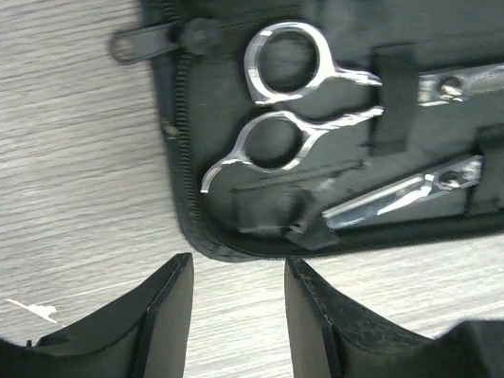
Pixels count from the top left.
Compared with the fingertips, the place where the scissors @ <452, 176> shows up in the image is higher.
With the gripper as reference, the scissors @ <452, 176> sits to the right.
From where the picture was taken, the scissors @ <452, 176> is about 6.8 inches away.
